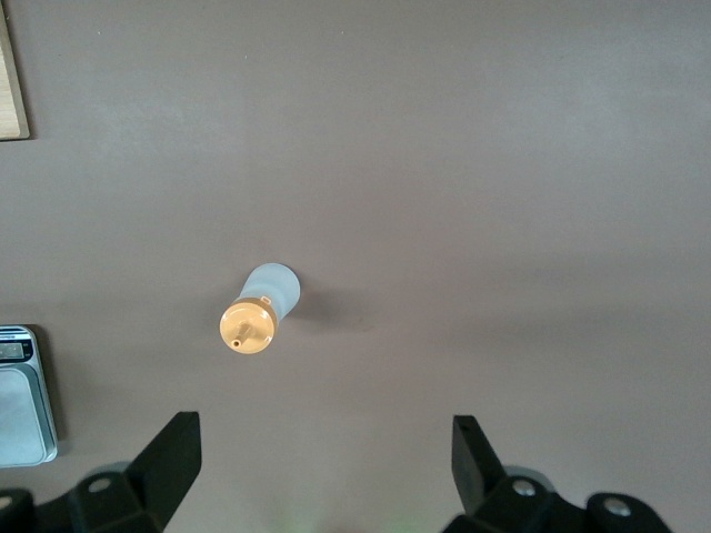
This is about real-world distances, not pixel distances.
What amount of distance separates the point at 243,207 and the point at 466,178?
28.3 centimetres

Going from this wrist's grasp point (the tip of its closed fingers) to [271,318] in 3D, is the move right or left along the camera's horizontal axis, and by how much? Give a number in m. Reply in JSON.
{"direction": "left", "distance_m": 0.073}

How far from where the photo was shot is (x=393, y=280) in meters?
0.57

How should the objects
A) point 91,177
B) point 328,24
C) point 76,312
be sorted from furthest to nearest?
point 76,312 > point 91,177 > point 328,24

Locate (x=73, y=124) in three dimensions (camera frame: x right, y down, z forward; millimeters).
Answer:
(-354, -178, 529)

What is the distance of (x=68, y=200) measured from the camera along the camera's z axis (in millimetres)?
549

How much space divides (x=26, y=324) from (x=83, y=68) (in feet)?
1.15

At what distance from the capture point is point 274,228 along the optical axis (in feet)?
1.82

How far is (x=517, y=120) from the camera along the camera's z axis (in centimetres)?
52.2

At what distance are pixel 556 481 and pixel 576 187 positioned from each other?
428mm

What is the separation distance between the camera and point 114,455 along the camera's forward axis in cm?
62.8

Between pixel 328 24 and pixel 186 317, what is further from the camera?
pixel 186 317

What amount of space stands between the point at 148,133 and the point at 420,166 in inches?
13.41

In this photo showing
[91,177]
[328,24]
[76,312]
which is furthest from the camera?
[76,312]

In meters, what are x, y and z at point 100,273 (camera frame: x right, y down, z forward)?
(-0.344, 0.007, 0.570)

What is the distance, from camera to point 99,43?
0.51 meters

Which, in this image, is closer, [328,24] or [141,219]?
[328,24]

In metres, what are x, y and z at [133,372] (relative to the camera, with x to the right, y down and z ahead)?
(-0.315, 0.147, 0.599)

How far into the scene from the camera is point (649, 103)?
1.696ft

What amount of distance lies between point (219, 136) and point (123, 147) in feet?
0.40

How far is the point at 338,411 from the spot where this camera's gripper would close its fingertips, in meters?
0.47

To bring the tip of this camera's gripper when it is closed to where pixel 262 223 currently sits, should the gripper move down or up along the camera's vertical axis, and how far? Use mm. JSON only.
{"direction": "up", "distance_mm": 117}

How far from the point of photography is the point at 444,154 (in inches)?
20.93

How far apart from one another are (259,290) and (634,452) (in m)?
0.58

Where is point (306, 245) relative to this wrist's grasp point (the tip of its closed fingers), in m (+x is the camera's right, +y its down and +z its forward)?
(-0.057, -0.089, 0.394)

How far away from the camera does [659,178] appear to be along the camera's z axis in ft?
1.76

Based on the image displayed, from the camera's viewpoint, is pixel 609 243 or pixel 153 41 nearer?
pixel 153 41
